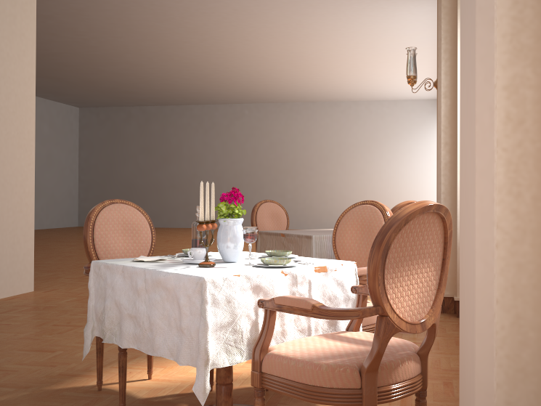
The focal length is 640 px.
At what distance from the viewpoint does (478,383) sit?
42.2 inches

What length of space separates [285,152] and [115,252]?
56.5 ft

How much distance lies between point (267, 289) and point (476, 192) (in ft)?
4.30

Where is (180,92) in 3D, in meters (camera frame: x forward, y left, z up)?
(18.63, 2.58, 3.18)

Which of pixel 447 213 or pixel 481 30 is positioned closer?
pixel 481 30

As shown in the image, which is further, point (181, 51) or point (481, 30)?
point (181, 51)

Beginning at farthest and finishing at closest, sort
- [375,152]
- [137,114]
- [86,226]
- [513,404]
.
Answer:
[137,114], [375,152], [86,226], [513,404]

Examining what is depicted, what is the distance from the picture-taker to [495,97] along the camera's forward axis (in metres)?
1.04

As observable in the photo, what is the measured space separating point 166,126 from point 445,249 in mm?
19784

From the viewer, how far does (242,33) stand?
38.9ft

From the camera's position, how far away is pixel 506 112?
40.6 inches

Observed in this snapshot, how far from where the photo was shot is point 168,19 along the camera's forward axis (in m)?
11.1

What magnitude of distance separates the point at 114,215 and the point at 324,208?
16925 mm

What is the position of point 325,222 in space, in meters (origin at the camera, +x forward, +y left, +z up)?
(20.03, -1.72, -0.61)

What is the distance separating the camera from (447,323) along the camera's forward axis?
15.8 ft

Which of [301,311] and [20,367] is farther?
[20,367]

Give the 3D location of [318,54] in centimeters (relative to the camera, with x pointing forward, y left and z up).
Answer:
(1347, -101, 313)

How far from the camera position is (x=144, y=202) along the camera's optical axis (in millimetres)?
21466

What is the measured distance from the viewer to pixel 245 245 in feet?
43.4

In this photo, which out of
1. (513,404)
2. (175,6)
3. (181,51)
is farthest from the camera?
(181,51)

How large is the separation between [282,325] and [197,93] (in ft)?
55.5

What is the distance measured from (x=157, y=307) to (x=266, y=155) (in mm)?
18261

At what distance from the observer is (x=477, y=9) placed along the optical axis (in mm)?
1073
